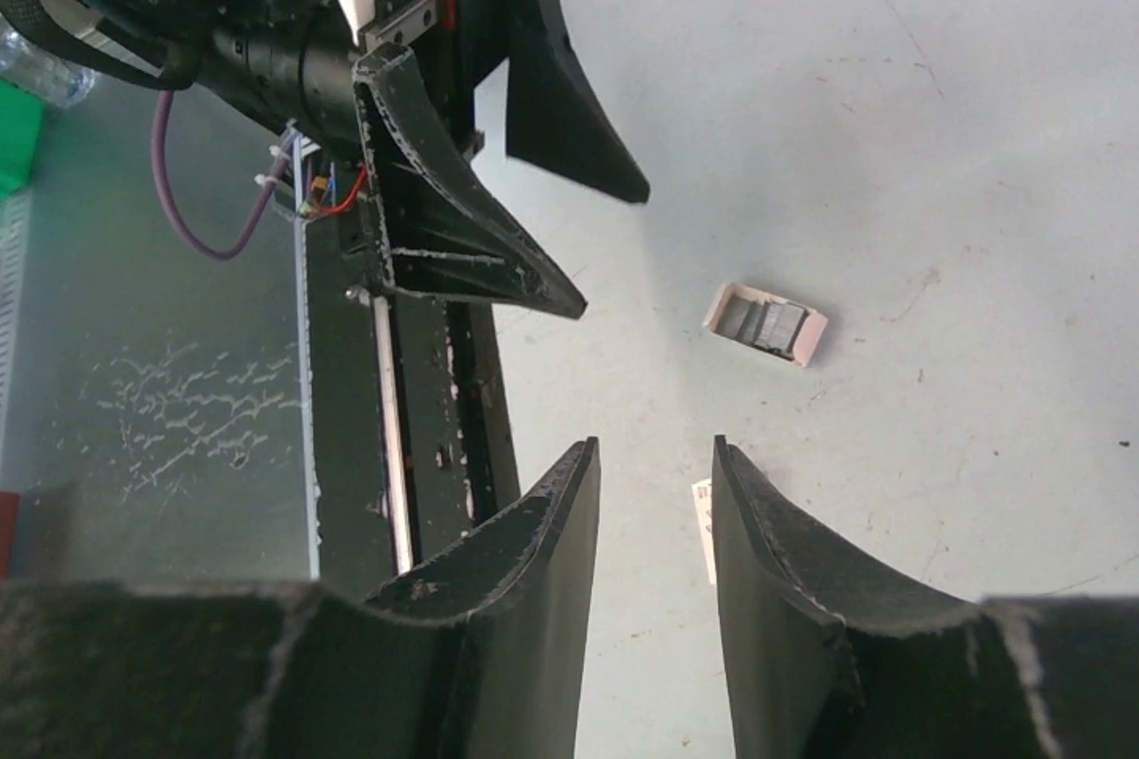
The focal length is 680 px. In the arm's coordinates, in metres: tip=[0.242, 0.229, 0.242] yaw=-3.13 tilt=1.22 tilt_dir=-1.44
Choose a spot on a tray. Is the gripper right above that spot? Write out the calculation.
Tray: at (763, 324)
Spot straight below the gripper: (796, 537)
Gap right in the picture ≈ -0.011 m
Gap up in the picture ≈ 0.118 m
Picture right, in the arm's axes = (cos(yaw), sin(yaw)) = (cos(-3.13), sin(-3.13)) = (-1.000, -0.012)
Picture up, in the arm's axes = (-sin(yaw), cos(yaw)) = (0.012, -1.000)
Move = gap right · picture right + gap up · picture up = -0.011 · (-1.000, -0.012) + 0.118 · (0.012, -1.000) = (0.012, -0.118) m
Target = tip + move = (0.242, 0.229) + (0.012, -0.118) = (0.254, 0.111) m
Length of the move = √(0.012² + (-0.118)²) = 0.119 m
Lined up (within 0.02 m)? 0.119 ≥ 0.02, so no
